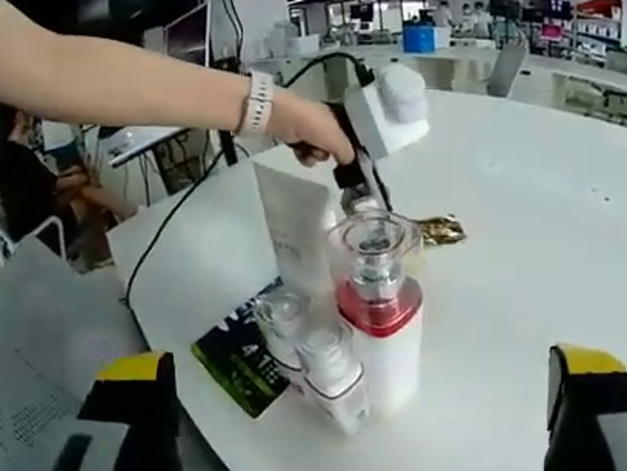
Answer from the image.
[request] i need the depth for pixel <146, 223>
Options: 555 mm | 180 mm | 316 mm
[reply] 555 mm
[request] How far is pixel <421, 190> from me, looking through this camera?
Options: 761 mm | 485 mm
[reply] 485 mm
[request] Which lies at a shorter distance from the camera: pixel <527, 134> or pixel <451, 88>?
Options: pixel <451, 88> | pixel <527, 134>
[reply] pixel <527, 134>
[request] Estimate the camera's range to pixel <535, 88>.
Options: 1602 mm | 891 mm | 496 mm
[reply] 1602 mm
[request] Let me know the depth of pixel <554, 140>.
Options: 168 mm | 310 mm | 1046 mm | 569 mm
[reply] 569 mm
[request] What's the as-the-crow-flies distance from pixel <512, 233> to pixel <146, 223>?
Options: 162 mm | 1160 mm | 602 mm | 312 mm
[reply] 602 mm
